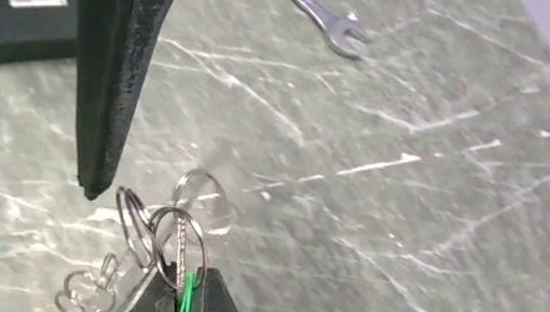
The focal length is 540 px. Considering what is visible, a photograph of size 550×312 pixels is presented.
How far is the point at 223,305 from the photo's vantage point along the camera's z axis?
0.352 ft

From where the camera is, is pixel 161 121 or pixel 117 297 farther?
pixel 161 121

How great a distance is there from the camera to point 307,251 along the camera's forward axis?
1.507 feet

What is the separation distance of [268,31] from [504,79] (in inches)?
11.41

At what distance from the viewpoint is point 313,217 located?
0.478 meters

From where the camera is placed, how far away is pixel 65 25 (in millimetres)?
455

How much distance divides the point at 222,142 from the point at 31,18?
7.58 inches

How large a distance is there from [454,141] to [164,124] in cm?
30.4

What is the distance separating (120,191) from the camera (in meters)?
0.416

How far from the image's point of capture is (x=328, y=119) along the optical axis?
1.774 ft

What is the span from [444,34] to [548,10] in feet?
0.535

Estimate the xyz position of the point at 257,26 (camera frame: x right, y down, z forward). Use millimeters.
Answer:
(-20, -130, 567)

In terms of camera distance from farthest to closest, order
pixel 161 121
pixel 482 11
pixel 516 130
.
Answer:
1. pixel 482 11
2. pixel 516 130
3. pixel 161 121

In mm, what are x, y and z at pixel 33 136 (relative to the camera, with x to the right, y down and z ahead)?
(-195, -16, 420)

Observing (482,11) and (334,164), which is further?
(482,11)

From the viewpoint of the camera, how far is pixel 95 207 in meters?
0.409

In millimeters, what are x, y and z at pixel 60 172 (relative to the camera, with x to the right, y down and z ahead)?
(-170, 13, 413)

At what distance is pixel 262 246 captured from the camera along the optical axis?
446mm

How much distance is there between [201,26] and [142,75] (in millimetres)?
444

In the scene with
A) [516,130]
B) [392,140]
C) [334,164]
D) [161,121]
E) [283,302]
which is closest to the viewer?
[283,302]

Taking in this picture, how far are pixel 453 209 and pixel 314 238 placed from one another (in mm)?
157

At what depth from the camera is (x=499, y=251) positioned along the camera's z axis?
53.7cm

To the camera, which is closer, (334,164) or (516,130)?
(334,164)
